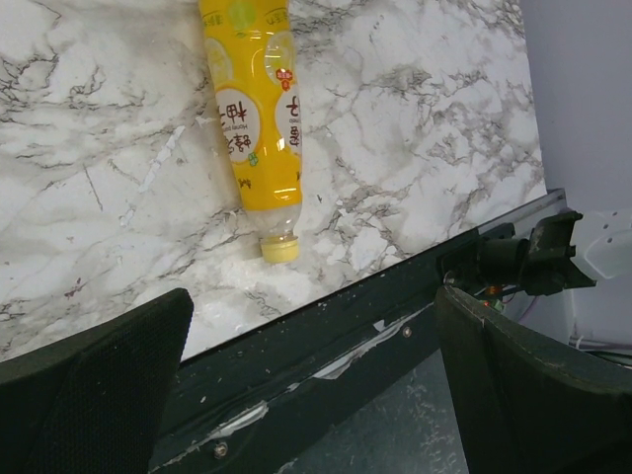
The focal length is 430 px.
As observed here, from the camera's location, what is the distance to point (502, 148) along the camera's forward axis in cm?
64.8

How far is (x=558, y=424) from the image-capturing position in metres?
0.070

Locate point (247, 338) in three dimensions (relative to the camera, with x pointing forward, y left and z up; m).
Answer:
(0.365, 0.058, -0.086)

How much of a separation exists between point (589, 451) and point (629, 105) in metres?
0.793

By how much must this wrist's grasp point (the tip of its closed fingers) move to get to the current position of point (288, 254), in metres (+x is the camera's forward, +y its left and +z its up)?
(0.201, 0.021, 0.006)

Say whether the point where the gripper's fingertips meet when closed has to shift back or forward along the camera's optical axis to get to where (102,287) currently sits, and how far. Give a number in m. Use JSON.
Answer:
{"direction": "forward", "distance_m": 0.145}

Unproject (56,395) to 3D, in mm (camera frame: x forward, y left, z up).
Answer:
(77, 46, -28)

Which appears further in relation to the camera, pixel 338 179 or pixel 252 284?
pixel 338 179

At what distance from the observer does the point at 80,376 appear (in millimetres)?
84

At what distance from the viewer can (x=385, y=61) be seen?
0.482m

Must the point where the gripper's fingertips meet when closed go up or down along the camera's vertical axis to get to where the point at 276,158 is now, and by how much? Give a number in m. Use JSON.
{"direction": "up", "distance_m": 0.079}

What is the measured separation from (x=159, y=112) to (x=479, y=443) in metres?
0.304

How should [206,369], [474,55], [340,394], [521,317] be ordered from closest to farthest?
[206,369]
[340,394]
[474,55]
[521,317]

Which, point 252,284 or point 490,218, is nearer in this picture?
point 252,284

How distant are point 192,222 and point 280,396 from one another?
171 millimetres

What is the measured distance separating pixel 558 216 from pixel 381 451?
33.9 cm

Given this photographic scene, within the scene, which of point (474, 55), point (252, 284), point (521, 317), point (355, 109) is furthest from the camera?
point (521, 317)

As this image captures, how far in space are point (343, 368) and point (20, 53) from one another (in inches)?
14.05

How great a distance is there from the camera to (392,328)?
0.475 m

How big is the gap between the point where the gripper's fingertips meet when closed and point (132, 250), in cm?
20.4

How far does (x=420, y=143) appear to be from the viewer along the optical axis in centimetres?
51.9

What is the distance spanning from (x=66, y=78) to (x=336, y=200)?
24.4 centimetres

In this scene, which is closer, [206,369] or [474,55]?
[206,369]

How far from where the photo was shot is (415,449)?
0.494 m

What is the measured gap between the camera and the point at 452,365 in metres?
0.129

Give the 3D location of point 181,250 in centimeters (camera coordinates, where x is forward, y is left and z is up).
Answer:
(32.9, 10.2, -1.0)

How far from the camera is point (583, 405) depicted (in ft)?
0.207
